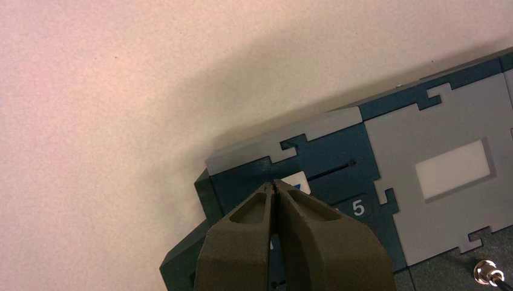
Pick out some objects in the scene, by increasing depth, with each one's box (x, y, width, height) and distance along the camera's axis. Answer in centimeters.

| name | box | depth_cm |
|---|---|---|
| gray puzzle-edged task board | [365, 73, 148, 193] | 16.4 |
| metal cable connector | [474, 260, 39, 31] | 17.1 |

